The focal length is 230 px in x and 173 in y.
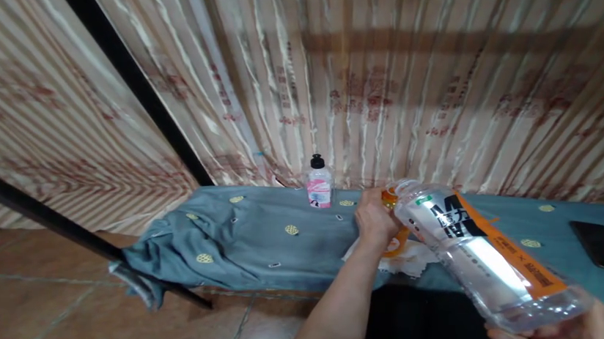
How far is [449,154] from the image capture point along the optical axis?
0.916 metres

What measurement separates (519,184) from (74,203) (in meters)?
2.669

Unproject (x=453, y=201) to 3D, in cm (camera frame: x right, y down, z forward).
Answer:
(17.0, 4.6, 23.5)

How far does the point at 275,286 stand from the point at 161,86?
3.821ft

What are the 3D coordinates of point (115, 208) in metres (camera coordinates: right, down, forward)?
(-1.155, 0.348, 1.678)

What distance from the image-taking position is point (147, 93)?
0.631 meters

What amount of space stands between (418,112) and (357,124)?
0.230 meters

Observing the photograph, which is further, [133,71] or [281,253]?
[133,71]

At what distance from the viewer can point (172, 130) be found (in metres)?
0.686

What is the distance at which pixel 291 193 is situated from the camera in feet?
2.321

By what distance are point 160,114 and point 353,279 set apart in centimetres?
65.5

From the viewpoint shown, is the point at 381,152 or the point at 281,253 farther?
the point at 381,152

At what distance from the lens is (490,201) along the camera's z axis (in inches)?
23.51

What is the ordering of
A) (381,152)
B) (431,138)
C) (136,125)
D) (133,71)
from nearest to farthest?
(133,71), (431,138), (381,152), (136,125)

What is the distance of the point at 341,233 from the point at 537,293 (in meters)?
0.438

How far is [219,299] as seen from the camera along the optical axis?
33.47 inches

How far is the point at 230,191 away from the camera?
757 mm

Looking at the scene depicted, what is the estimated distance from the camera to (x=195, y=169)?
2.554ft

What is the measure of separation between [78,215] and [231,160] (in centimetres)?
106.5

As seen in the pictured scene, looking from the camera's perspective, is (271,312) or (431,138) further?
(431,138)

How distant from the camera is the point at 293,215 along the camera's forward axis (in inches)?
24.61

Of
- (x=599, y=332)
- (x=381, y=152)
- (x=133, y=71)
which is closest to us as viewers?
(x=599, y=332)

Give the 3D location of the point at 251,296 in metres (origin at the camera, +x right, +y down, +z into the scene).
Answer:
(-0.188, 0.634, 0.840)
